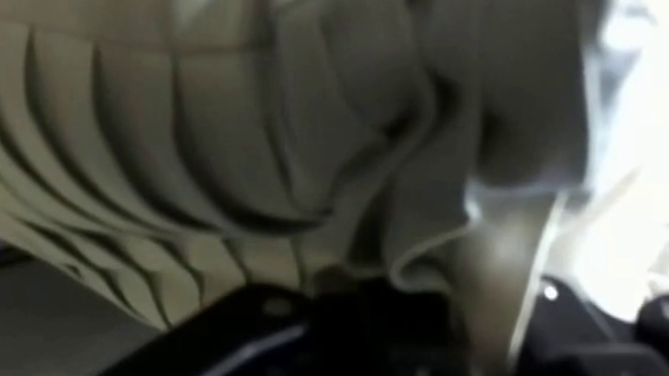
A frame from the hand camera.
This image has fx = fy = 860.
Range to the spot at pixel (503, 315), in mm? Depth: 122 mm.
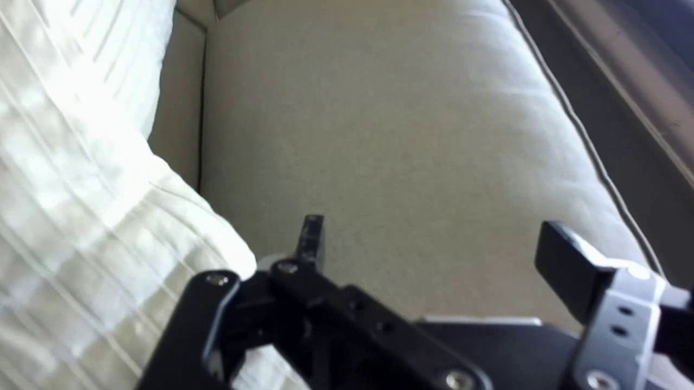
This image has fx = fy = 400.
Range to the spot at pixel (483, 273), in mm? Depth: 311 mm.
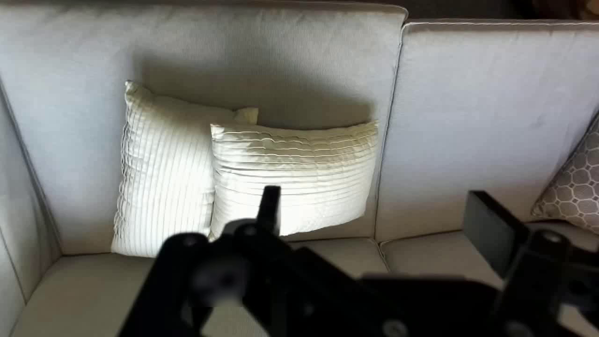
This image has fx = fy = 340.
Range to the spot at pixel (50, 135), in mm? Depth: 748 mm.
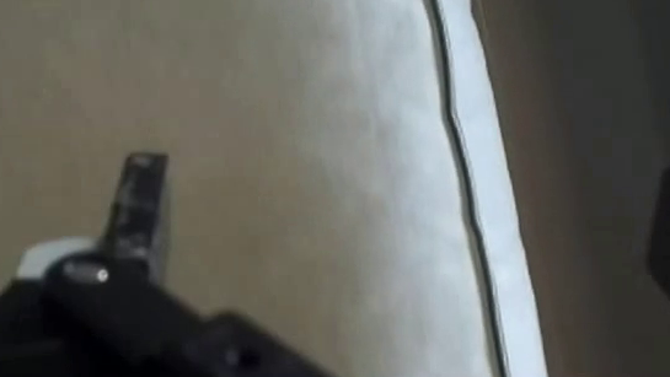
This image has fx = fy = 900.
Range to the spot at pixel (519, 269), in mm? Depth: 528 mm.
